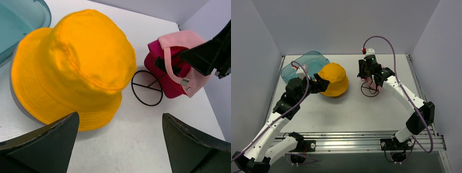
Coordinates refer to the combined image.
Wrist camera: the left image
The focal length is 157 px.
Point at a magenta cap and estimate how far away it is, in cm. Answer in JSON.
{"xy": [167, 85], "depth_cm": 54.2}
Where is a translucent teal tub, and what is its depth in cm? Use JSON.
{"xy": [20, 24], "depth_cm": 42.4}
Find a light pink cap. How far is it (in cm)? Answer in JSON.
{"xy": [181, 44], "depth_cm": 37.8}
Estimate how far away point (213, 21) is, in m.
0.77
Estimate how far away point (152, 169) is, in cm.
47.3
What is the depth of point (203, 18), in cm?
81.0
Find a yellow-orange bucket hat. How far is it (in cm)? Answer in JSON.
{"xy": [76, 67], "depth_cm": 21.4}
